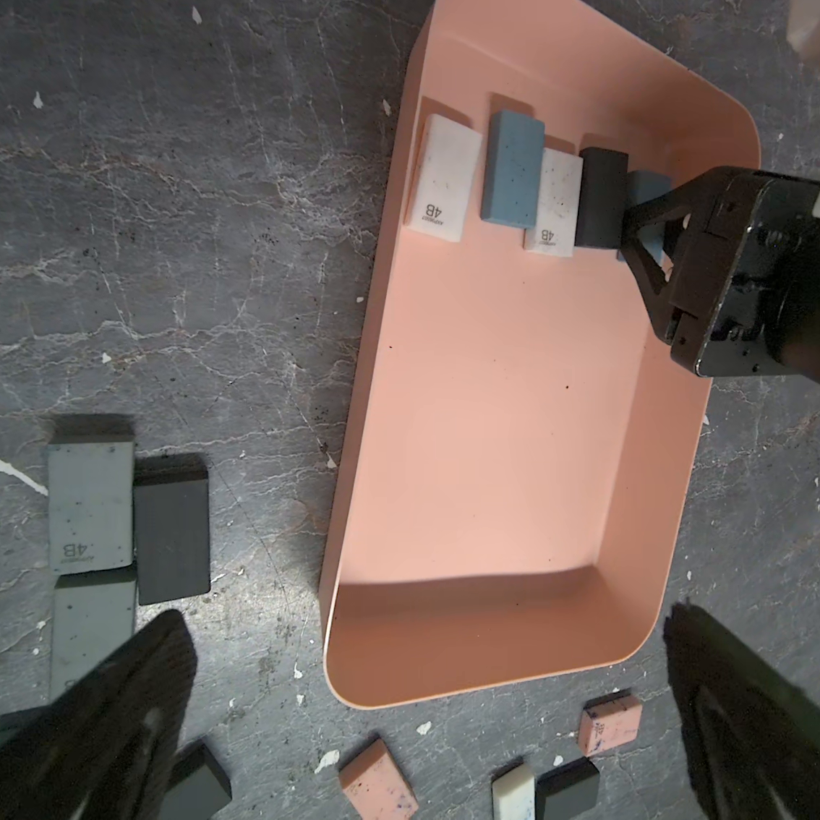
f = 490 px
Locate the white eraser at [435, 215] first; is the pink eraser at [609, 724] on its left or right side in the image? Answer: right
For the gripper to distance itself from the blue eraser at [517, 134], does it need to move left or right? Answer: left
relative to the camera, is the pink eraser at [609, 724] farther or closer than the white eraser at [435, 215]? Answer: farther
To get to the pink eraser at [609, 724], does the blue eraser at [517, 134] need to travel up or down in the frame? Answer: down
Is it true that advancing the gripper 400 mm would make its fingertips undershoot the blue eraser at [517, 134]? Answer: no
